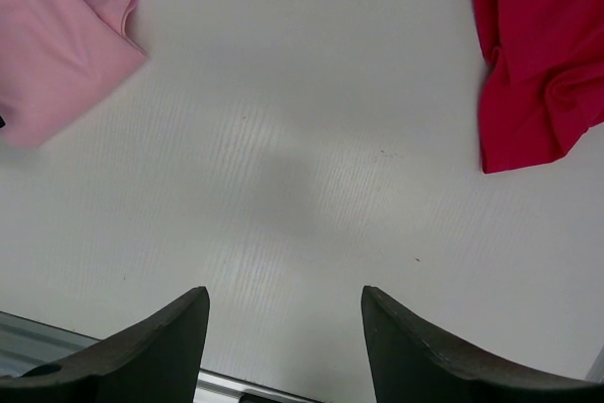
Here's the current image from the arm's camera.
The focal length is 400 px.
Compared with the jaws, the crimson red cloth t-shirt at pixel (544, 47) is off to the right.
In the pointing direction, the distance still to close between the jaws and the crimson red cloth t-shirt at pixel (544, 47) is 23.9cm.
The distance separating the light pink cloth t-shirt at pixel (41, 60) from the fingertips is 31.7cm.
